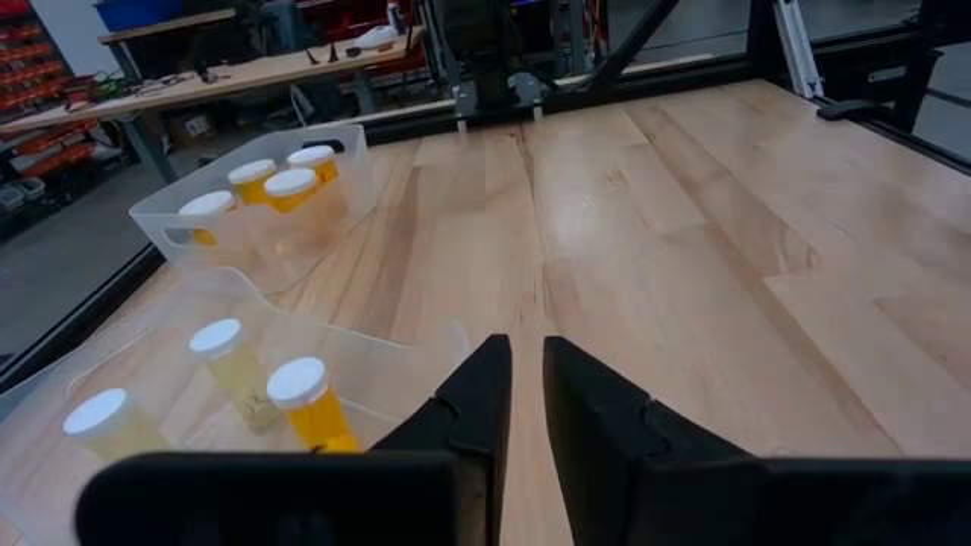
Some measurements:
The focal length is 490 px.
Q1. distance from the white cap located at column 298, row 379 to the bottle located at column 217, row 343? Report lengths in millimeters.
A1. ~68mm

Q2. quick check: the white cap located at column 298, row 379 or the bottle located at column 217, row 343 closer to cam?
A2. I'd say the white cap.

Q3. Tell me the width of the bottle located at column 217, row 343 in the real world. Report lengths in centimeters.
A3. Approximately 2.4cm.

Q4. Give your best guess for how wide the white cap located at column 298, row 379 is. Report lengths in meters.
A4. Close to 0.027m.

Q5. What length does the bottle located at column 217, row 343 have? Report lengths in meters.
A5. I'd say 0.068m.

